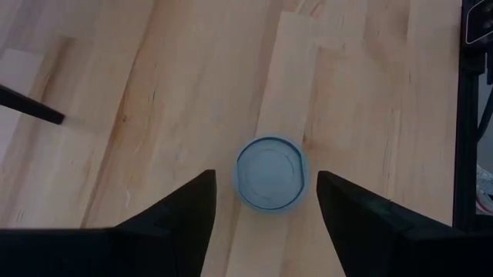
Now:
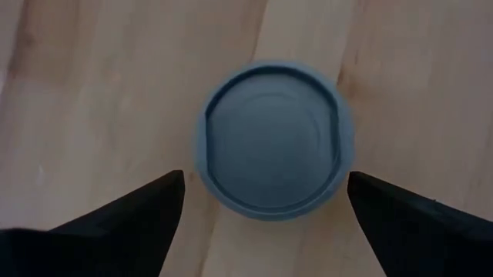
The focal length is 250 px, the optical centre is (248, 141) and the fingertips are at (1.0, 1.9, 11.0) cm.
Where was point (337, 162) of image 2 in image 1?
[303, 184]
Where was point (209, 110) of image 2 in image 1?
[238, 158]
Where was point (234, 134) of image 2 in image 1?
[250, 170]
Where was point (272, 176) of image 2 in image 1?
[270, 191]
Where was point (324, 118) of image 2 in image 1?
[296, 162]
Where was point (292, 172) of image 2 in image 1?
[280, 189]
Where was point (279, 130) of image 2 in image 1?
[273, 167]
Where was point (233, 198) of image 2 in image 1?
[250, 202]
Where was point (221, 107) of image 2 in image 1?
[244, 156]
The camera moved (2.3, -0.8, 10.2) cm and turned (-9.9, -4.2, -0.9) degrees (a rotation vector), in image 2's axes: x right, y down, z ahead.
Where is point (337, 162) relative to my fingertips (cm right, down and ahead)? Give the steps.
In image 1: (303, 184)
Lens distortion: small
Without the rotation = (303, 184) rotated by (9.9, 4.2, 0.9) degrees = (321, 142)
Shift in y = 142 - 162 = -20 px
Pixels from centre = 142 - 141 = 1 px
Depth = (focal length * move down - pixels from centre * move ahead) / shift = (250 * (-0.8) - 1 * 10.2) / (-20) = (-200 - 10.2) / (-20) = -210.2 / (-20) = 10.5 cm
Right of the camera = (x - centre x) * depth / focal length = (337 - 248) * 10.5 / 250 = 3.7 cm
Down from the camera = (y - centre y) * depth / focal length = (162 - 141) * 10.5 / 250 = 0.9 cm
Offset = (right, down, depth) - fingertips = (3.7, 0.9, 10.5) - (1.0, 1.9, 11.0) = (2.7, -1.0, -0.5) cm
Would the fingertips close on that exact spot? maybe
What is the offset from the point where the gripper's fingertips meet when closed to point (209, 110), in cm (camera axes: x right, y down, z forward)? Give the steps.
In image 1: (238, 158)
Lens distortion: small
Without the rotation = (238, 158) rotated by (9.9, 4.2, 0.9) degrees = (256, 115)
Shift in x = 256 - 209 = 47 px
Pixels from centre = 256 - 248 = 8 px
Depth = (focal length * move right - pixels from centre * move ahead) / shift = (250 * 2.3 - 8 * 10.2) / 47 = (575 - 81.6) / 47 = 493.4 / 47 = 10.5 cm
Right of the camera = (x - centre x) * depth / focal length = (209 - 248) * 10.5 / 250 = -1.6 cm
Down from the camera = (y - centre y) * depth / focal length = (110 - 141) * 10.5 / 250 = -1.3 cm
Offset = (right, down, depth) - fingertips = (-1.6, -1.3, 10.5) - (1.0, 1.9, 11.0) = (-2.6, -3.2, -0.5) cm
Would the fingertips close on that exact spot? no
